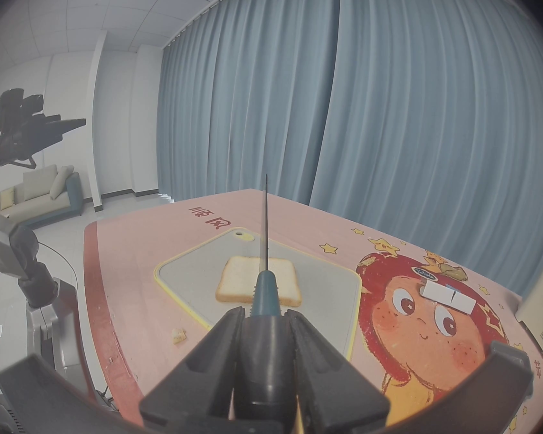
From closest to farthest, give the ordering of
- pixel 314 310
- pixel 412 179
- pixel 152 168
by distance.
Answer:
pixel 314 310
pixel 412 179
pixel 152 168

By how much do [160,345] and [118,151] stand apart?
142.55 inches

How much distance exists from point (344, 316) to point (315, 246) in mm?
161

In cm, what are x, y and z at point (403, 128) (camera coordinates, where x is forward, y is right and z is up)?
(65.7, 66.2, 45.4)

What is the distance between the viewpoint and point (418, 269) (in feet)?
0.899

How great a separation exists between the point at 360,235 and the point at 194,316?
0.403 meters

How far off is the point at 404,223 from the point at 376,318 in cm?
85.2

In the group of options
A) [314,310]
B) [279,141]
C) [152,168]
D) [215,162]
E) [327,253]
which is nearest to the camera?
[314,310]

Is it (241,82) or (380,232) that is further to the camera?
(241,82)

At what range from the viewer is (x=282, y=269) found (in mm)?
218

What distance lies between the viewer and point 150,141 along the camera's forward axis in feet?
8.092

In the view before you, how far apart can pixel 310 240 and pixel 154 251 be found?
0.955 feet

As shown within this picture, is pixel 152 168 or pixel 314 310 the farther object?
pixel 152 168

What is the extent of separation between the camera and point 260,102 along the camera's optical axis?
1160 mm

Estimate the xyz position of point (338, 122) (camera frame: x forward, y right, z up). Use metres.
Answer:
(0.848, 0.378, 0.540)

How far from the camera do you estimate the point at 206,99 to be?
1.478 metres

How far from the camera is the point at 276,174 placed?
3.953ft

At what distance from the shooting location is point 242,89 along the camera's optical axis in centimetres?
120.3

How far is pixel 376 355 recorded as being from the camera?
0.399ft

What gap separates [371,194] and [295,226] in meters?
0.724

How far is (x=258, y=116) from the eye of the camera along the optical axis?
3.959 feet

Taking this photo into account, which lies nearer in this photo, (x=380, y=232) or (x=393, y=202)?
(x=380, y=232)

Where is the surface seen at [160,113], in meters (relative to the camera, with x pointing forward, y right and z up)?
(2.266, -1.884, 1.803)
